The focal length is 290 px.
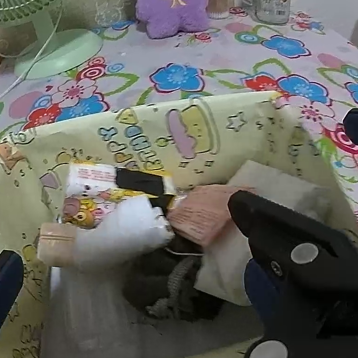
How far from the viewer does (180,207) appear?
0.184m

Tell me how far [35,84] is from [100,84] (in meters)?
0.121

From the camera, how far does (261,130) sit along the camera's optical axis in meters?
0.197

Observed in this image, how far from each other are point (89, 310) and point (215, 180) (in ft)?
0.436

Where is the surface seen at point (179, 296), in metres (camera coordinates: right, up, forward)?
(0.001, -0.066, 0.154)

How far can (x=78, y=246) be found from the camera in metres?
0.172

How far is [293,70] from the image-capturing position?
0.381 meters

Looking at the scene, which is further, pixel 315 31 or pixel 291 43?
pixel 315 31

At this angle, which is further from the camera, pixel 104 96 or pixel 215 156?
pixel 104 96

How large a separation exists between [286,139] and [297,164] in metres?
0.018

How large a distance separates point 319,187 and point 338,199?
0.48 inches

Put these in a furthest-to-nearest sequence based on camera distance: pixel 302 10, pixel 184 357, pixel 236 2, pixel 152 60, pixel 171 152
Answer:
pixel 302 10 > pixel 236 2 > pixel 152 60 > pixel 171 152 > pixel 184 357

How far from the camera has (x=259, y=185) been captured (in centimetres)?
16.9

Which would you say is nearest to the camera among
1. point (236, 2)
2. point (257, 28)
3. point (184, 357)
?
point (184, 357)

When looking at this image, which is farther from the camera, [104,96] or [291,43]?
[291,43]

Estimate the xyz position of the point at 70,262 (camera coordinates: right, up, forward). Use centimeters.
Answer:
(-6.8, -5.4, 17.0)

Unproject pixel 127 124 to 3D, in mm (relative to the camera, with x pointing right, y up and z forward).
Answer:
(-32, 34, 178)

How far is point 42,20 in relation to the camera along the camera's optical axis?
397 mm

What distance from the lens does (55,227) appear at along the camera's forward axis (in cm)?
17.5

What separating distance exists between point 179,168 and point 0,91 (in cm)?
38.7

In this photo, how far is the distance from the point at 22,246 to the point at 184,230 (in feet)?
0.339

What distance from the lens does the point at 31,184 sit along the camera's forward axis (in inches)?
7.29

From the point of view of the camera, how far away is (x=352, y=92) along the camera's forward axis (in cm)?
34.6
